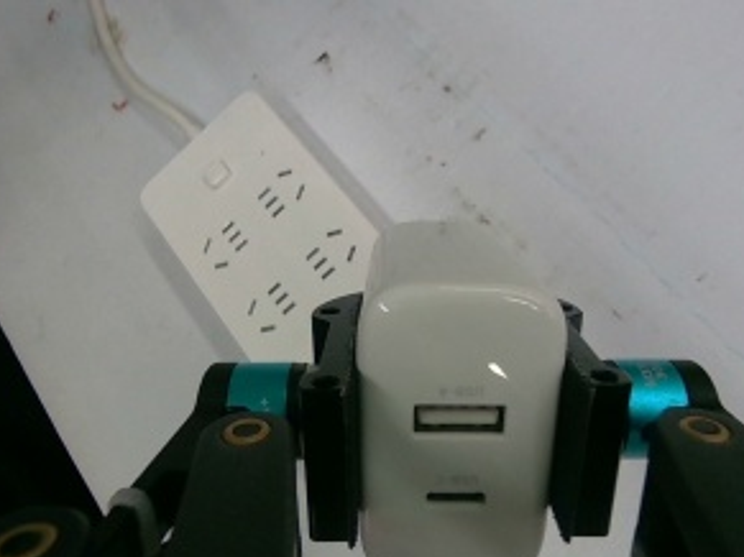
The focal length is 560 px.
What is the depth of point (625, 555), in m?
0.234
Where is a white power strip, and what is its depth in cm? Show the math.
Location: (262, 223)
Edges: (204, 294), (334, 171)
Span in the image = √((334 − 204)² + (294 − 171)²) = 179 px
Actual span ≈ 8.9 cm
Depth = focal length × actual span / span in the image = 560 × 8.9 / 179 = 27.8 cm
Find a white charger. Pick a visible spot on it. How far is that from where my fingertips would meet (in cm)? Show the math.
Where the fingertips would meet: pixel (426, 348), depth ≈ 11.2 cm
White charger: pixel (461, 325), depth ≈ 7.9 cm
Ahead = object depth − fingertip depth = 7.9 − 11.2 = -3.3 cm
Right of the fingertips ≈ 0.2 cm
Down from the fingertips ≈ -0.6 cm
Straight-line distance = √(ahead² + right² + down²) = √((-3.3)² + 0.2² + (-0.6)²) = 3.4 cm
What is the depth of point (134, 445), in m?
0.307
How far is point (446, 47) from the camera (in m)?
0.293
